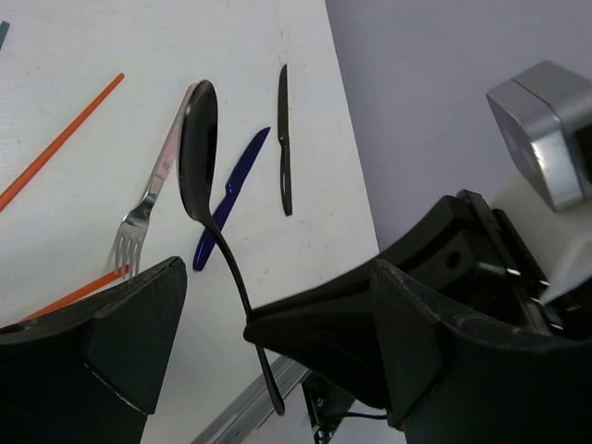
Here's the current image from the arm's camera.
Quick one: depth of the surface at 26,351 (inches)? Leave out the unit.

2.4

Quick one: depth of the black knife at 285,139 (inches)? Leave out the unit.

19.6

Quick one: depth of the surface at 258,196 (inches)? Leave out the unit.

17.7

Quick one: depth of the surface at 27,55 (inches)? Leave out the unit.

10.2

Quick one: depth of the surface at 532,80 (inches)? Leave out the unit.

5.1

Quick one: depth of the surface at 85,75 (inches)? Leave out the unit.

11.5

